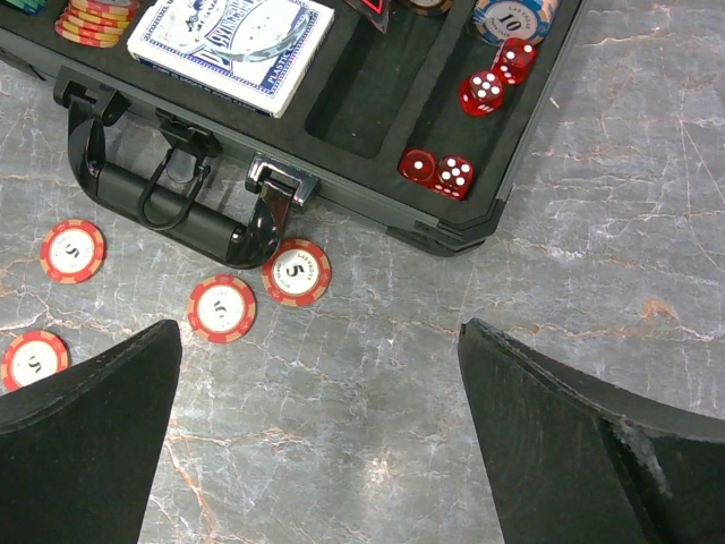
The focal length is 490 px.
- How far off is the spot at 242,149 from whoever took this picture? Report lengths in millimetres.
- around 252mm
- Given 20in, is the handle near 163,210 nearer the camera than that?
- yes
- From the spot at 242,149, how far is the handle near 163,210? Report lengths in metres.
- around 0.059m
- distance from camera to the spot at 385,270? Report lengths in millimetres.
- around 289mm
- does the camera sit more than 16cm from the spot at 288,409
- yes
